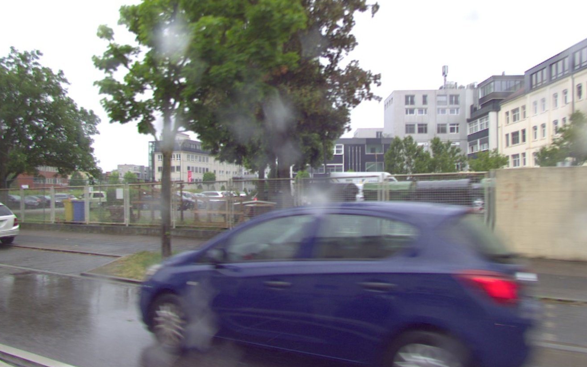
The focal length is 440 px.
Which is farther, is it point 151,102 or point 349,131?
point 349,131

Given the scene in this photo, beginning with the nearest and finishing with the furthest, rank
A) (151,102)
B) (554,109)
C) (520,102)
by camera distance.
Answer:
(151,102) < (554,109) < (520,102)

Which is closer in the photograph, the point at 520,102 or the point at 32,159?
the point at 32,159

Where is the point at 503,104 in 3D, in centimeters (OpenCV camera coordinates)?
(3503, -1288, 7493)

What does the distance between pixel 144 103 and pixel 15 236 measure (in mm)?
7996

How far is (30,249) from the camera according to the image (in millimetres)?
13510

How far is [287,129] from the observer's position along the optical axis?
1639 centimetres

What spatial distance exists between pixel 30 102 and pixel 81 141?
6003 mm

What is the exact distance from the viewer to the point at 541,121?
63.9m

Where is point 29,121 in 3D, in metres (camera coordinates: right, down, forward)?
(-16.70, -3.82, 27.72)

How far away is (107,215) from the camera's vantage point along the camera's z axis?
704 inches

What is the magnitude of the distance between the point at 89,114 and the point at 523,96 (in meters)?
62.4

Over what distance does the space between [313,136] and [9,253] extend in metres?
12.4

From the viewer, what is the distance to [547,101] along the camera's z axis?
6208 cm

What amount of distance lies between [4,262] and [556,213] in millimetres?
13046

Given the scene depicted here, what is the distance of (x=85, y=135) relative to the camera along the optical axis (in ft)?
104

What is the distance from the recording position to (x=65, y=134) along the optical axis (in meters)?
29.7

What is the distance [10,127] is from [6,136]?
1.90 metres

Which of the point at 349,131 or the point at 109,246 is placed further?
the point at 349,131

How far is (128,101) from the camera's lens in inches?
383

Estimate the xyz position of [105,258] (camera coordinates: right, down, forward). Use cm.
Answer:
(-488, 188, 1138)

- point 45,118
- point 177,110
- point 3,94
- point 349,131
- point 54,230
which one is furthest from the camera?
point 45,118

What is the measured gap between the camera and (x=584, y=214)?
898cm
